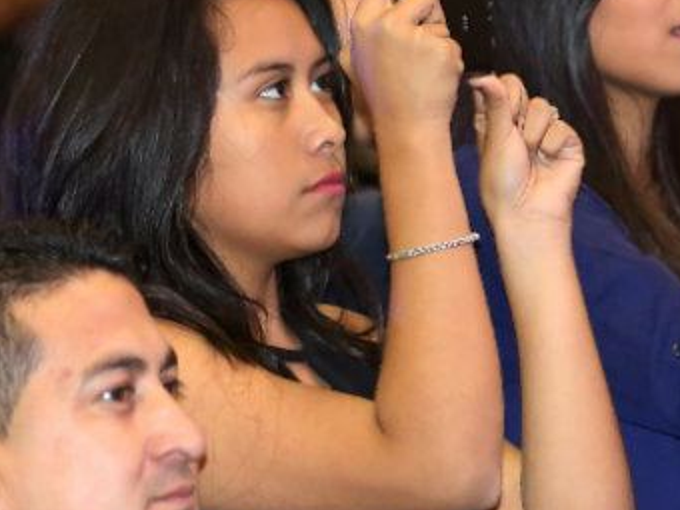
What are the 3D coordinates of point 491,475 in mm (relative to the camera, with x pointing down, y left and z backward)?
(212, -145, -4369)

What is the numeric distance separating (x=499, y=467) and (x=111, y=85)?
0.54 m

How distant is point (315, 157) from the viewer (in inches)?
180

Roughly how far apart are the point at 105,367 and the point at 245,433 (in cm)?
42

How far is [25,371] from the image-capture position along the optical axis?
12.7 ft

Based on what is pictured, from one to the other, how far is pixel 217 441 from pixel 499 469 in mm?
286

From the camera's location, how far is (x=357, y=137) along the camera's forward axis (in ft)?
21.9

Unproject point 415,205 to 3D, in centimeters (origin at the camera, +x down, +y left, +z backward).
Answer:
(-5, -7, -441)

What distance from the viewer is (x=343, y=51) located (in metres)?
5.04

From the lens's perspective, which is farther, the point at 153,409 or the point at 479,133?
the point at 479,133

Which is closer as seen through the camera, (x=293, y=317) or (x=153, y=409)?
(x=153, y=409)

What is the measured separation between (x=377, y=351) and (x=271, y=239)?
41 cm

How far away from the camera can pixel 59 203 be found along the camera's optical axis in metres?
4.50

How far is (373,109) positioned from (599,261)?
0.35 metres

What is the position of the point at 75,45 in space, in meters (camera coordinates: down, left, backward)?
(-0.21, 0.26, -4.52)

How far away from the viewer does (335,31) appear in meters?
4.99

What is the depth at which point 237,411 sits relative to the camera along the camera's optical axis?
14.2ft

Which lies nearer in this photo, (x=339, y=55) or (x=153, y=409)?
(x=153, y=409)

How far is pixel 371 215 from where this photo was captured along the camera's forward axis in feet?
18.4

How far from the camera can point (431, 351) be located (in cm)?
433

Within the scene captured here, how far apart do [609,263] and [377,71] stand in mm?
402
